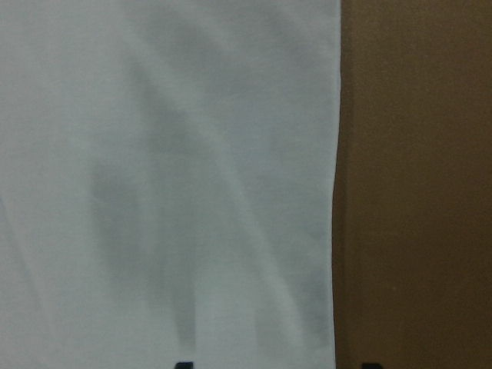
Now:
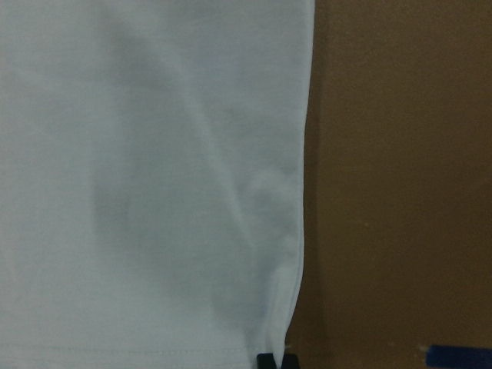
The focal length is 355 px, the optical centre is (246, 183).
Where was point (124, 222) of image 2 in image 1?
[160, 281]
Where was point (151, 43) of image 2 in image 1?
[191, 115]
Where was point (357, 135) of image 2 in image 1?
[382, 202]
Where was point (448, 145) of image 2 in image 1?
[471, 214]
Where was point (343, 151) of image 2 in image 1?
[369, 217]
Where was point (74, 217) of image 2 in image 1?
[113, 274]
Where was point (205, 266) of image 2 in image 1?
[236, 326]
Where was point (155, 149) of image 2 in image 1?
[191, 212]
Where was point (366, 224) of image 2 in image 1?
[393, 289]
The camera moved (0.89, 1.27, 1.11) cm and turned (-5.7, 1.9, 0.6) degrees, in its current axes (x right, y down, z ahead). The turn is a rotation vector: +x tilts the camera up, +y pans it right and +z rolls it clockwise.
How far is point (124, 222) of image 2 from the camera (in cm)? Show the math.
Same point in image 1: (160, 281)
Lens distortion: small
With the camera's turn undone = (160, 281) rotated by (5.7, -1.9, -0.6) degrees = (150, 245)
Disparity in x = 150 - 124 = 26 px
Pixels from centre = 150 - 246 = -96 px
Depth = (focal length * move right - pixels from centre * move ahead) / disparity = (355 * 0.89 - (-96) * 1.11) / 26 = (315.95 - (-106.56)) / 26 = 422.51 / 26 = 16.3 cm
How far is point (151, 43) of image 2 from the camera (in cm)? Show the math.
Same point in image 1: (191, 115)
Lens distortion: small
With the camera's turn undone = (191, 115) rotated by (5.7, -1.9, -0.6) degrees = (176, 78)
Disparity in y = 78 - 43 = 35 px
Pixels from centre = 78 - 183 = -105 px
Depth = (focal length * move down - pixels from centre * move ahead) / disparity = (355 * 1.27 - (-105) * 1.11) / 35 = (450.85 - (-116.55)) / 35 = 567.4 / 35 = 16.2 cm
